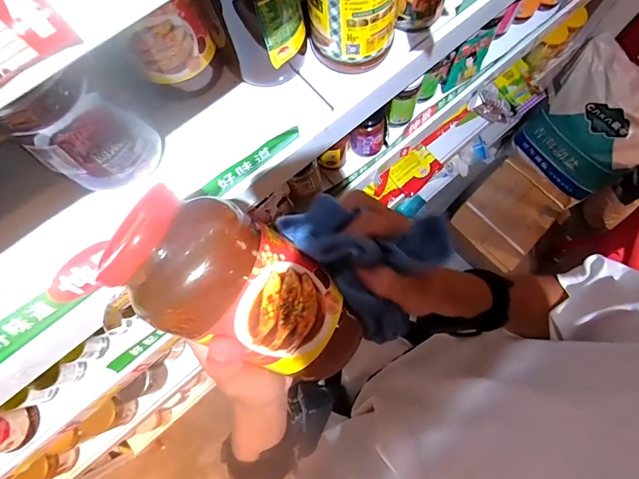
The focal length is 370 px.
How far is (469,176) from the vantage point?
141.2cm

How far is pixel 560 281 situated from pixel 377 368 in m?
0.26

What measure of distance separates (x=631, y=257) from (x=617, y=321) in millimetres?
1196

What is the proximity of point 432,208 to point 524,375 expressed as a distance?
1215 mm

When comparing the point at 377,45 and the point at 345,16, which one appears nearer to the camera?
the point at 345,16

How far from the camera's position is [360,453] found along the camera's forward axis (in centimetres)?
37.3

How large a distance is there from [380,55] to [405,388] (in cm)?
36.6

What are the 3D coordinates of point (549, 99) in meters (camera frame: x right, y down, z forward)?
(0.788, -0.478, 1.209)

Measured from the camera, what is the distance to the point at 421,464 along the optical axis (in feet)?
0.91

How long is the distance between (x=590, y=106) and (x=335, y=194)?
3.150 feet

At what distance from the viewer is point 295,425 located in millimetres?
338

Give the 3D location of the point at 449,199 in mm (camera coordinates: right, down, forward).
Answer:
(522, -159, 1450)

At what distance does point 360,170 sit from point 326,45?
0.855ft

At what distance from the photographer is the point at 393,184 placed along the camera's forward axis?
94.6cm

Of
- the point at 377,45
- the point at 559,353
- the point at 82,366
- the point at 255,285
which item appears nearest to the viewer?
the point at 255,285

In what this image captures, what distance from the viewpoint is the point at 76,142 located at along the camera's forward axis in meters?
0.30

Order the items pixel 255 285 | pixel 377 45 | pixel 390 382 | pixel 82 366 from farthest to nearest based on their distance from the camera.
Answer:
pixel 82 366
pixel 390 382
pixel 377 45
pixel 255 285

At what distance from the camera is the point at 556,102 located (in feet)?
3.87

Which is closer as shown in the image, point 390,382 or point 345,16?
point 345,16

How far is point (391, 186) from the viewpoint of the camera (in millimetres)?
943

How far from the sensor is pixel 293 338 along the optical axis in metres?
0.24

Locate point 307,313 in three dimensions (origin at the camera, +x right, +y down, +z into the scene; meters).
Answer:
(-0.006, 0.048, 0.242)

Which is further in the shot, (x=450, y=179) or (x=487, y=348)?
(x=450, y=179)
